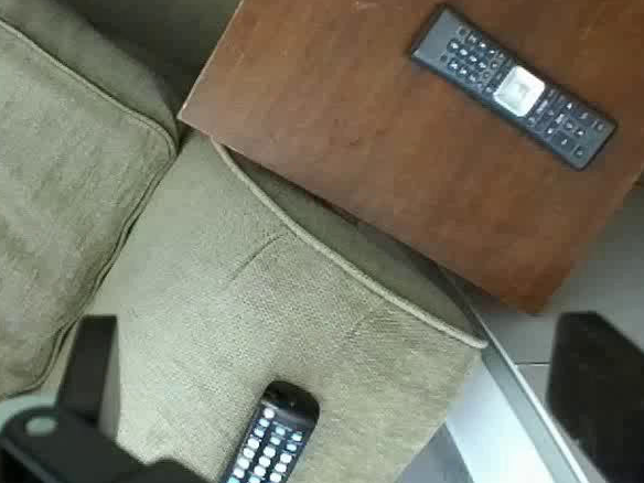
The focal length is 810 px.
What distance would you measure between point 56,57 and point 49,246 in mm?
198

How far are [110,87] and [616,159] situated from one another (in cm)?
48.8

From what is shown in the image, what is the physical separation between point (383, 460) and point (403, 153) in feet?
0.904

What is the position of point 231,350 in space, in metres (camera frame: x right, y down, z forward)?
(-0.078, 0.093, 0.685)

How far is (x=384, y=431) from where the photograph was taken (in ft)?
2.334

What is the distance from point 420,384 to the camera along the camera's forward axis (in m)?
0.704

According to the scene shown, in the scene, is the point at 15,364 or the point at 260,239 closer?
the point at 260,239

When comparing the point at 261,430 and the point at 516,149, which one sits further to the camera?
the point at 516,149

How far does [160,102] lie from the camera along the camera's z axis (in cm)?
82.3

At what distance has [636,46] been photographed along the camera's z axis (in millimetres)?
767

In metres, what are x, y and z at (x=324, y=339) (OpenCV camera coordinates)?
(0.001, 0.081, 0.676)

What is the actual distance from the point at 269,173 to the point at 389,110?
4.80 inches

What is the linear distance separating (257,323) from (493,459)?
0.882 feet

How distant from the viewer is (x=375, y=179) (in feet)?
2.511

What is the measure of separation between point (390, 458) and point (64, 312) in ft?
1.245

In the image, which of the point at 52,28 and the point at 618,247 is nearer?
the point at 52,28

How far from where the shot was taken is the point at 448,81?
29.09 inches

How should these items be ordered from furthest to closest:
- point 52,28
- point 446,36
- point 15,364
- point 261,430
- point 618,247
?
point 618,247 → point 15,364 → point 52,28 → point 446,36 → point 261,430

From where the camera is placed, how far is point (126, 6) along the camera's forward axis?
3.503 ft

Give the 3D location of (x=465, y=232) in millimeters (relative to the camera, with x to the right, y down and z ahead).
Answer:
(133, -9, 800)

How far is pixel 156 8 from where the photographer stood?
107.8 centimetres

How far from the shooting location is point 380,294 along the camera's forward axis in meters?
0.674

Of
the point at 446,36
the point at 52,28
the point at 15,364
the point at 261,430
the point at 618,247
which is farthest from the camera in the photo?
the point at 618,247
